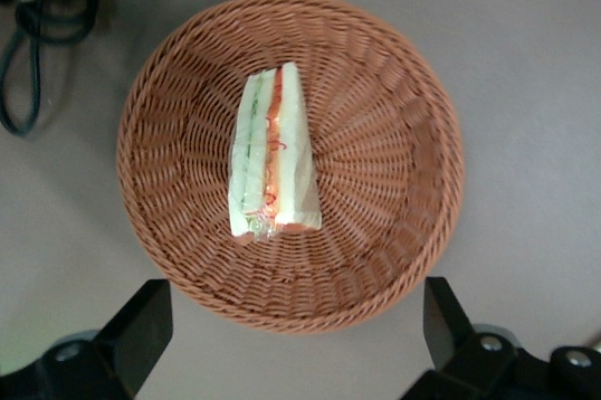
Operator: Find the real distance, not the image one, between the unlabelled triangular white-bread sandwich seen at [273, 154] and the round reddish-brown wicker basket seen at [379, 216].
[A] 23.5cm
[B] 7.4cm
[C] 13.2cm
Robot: C
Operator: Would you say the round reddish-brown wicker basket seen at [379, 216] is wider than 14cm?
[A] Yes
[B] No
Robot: A
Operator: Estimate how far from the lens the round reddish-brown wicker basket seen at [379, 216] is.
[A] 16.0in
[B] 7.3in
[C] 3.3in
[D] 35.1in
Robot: A
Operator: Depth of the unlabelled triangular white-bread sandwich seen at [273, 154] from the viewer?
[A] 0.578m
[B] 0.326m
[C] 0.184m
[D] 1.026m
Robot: B
